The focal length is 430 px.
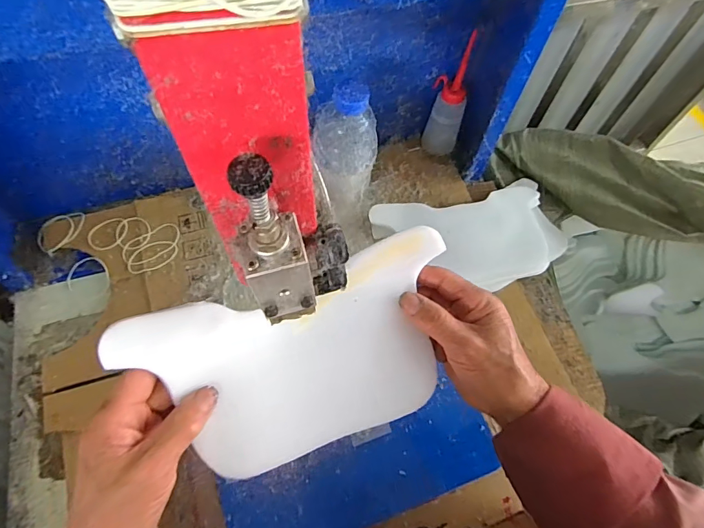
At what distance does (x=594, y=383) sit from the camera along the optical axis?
537 millimetres

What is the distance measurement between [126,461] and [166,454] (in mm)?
23

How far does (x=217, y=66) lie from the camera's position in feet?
0.516

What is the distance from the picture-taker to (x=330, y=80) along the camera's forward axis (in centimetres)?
54.6

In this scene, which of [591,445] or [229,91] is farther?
[591,445]

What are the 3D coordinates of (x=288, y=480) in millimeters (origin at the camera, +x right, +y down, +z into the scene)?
(-69, 234, 460)

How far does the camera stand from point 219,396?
31.4 centimetres

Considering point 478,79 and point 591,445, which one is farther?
point 478,79

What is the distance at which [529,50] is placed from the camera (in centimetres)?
46.4

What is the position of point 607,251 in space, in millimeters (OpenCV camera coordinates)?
(515, -25, 859)

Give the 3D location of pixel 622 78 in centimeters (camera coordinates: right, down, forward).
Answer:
(51.5, -35.3, 81.0)

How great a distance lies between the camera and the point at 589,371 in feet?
1.780

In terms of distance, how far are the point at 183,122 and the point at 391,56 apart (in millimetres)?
446

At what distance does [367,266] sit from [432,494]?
0.929 feet

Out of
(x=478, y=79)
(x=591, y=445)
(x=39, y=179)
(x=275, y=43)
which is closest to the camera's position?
(x=275, y=43)

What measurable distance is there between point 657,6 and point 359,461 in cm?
76.6

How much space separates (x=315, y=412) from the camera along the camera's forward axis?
330 mm

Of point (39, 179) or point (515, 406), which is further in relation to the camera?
point (39, 179)

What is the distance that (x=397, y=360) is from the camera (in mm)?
346

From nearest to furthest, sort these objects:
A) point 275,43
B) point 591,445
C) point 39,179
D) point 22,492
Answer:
1. point 275,43
2. point 591,445
3. point 22,492
4. point 39,179

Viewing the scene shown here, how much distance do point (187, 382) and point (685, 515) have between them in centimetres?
35.7

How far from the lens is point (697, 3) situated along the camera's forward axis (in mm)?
655

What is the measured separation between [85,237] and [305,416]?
1.470ft
